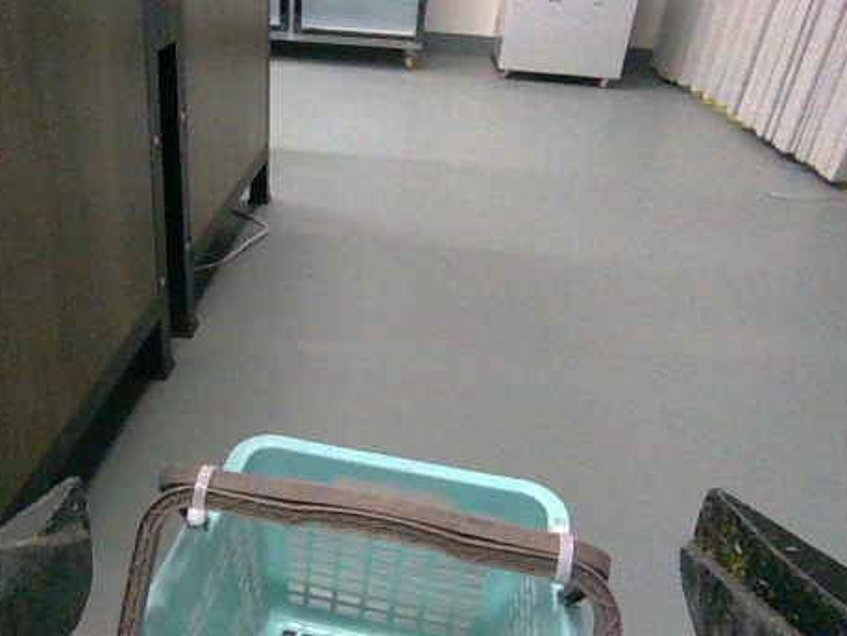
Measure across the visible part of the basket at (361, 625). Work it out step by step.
Physical size ≈ 27.6 cm
Edge pixels: (124, 610), (616, 610)
Size in the image = 616 - 124 = 492 px
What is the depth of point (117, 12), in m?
0.789
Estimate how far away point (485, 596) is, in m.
0.669
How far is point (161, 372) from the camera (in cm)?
110.3
